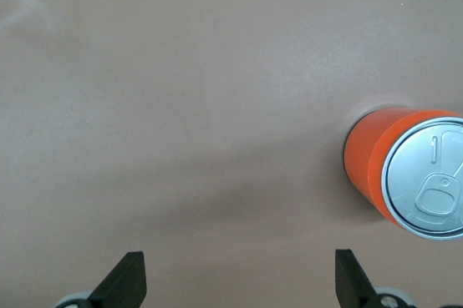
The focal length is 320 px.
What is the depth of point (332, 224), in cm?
64.6
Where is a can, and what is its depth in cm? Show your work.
Pixel: (431, 169)
Edge pixels: (398, 224), (454, 112)
Span in the image = sqrt((454 - 398)**2 + (224 - 112)**2) = 125 px
Real span ~ 16.5 cm
Depth = focal length * real span / span in the image = 320 * 16.5 / 125 = 42.2 cm
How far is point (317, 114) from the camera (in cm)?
62.2
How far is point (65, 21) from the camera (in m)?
0.627
